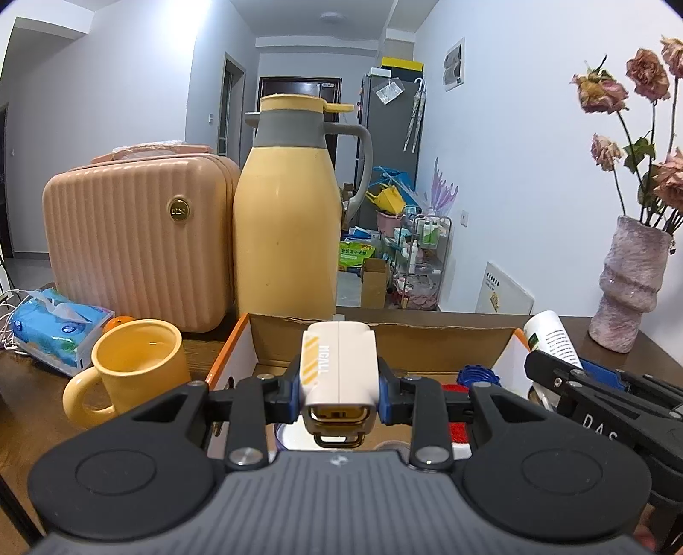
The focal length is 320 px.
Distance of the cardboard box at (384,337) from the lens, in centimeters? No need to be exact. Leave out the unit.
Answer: 35
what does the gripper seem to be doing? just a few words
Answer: moving a small cream-colored device at an open box
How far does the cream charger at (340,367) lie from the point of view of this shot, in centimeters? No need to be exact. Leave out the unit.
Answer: 12
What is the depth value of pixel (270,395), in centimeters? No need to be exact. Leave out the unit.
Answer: 10
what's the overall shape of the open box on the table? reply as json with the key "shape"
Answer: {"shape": "rectangular"}
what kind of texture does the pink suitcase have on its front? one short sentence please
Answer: it has vertical ridges running down it.
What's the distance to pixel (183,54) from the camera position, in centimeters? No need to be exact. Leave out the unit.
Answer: 185
